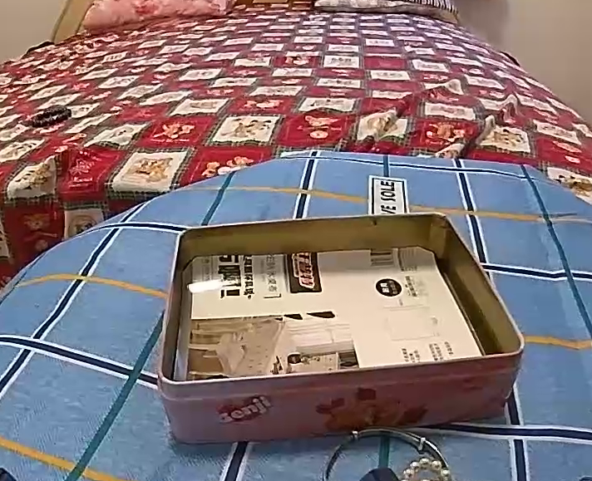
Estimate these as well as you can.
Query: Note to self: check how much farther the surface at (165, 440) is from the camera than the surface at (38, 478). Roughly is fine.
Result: About 4 centimeters.
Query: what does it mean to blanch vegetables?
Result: Boil briefly, then chill in ice water.
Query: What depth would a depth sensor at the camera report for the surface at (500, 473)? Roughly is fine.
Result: About 24 centimeters.
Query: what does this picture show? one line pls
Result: An open rectangular tin on a blue checked surface in front of a bed with a red patterned cover.
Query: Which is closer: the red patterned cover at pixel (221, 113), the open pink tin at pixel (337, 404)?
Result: The open pink tin.
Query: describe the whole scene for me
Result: An open pink tin with printed paper or card inside sits on a blue checked cloth, with a bangle and pearly beads just in front of it. Behind it is a bed with a red and white patterned cover and pillows at the far end. A dark beaded loop lies on the left side of the bed.
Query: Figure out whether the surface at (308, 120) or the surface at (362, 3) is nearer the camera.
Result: The surface at (308, 120).
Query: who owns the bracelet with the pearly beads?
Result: Can't tell from the photo.
